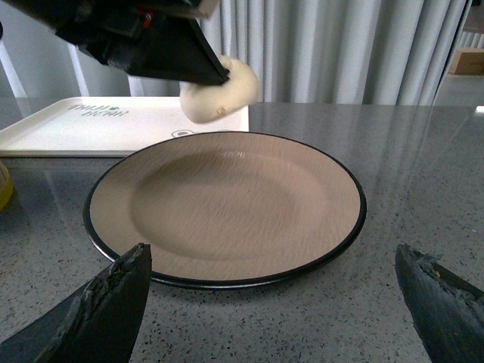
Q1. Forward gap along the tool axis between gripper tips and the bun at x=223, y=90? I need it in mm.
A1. 175 millimetres

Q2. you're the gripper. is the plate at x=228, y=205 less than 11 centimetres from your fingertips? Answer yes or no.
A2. No

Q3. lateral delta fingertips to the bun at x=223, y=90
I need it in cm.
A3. Left by 2.4 centimetres

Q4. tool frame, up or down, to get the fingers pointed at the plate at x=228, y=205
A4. Down

